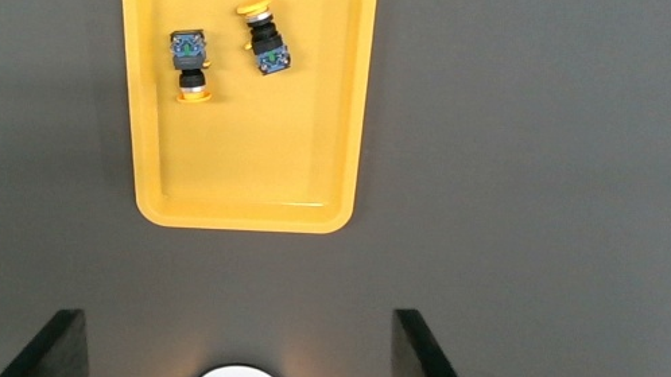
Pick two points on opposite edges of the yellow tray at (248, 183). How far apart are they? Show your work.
True span ~ 26.8 cm
Edge pixels: (127, 83), (365, 93)
Apparent span = sqrt((365 - 127)**2 + (93 - 83)**2) = 238 px
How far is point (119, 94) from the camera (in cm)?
62.2
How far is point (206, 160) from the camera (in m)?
0.650
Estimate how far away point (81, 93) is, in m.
0.622
